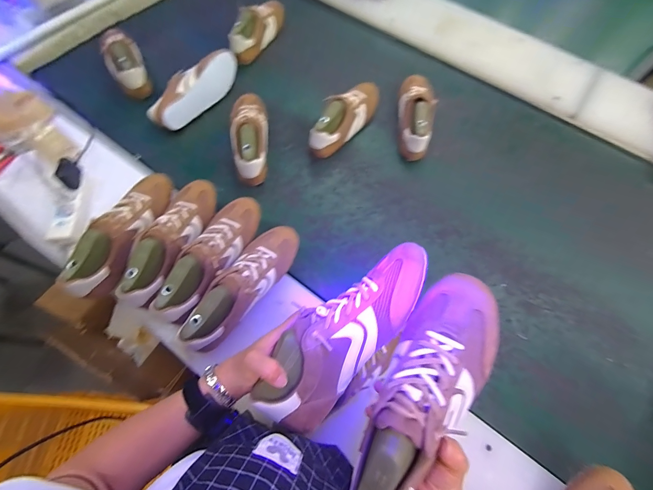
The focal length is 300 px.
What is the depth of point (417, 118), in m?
0.77
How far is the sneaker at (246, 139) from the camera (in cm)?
76.9
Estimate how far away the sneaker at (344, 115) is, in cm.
80.5
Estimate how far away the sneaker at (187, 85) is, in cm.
83.0
